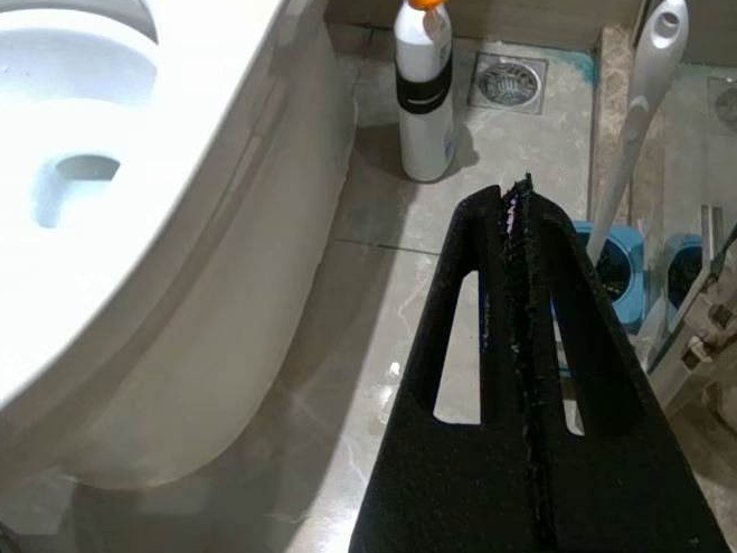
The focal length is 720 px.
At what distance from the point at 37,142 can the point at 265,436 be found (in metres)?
0.357

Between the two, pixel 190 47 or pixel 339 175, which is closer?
pixel 190 47

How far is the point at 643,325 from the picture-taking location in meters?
0.590

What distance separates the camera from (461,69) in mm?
974

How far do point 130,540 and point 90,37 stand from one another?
475 millimetres

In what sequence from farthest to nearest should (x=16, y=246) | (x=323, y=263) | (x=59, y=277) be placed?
(x=323, y=263) → (x=16, y=246) → (x=59, y=277)

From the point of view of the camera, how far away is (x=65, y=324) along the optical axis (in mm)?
375

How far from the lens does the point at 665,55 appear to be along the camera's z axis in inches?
15.70

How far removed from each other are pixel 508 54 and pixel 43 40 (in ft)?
1.997

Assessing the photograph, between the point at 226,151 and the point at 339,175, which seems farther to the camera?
the point at 339,175

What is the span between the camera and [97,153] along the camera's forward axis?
25.76 inches

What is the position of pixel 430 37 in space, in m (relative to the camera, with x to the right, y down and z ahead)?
(0.060, -0.235, 0.692)

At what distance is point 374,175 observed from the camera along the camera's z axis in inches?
35.68

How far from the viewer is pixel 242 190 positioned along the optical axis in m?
0.484

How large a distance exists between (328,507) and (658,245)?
406 millimetres

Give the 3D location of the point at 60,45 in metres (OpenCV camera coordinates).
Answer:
(-0.249, -0.189, 0.600)

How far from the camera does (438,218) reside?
2.848ft
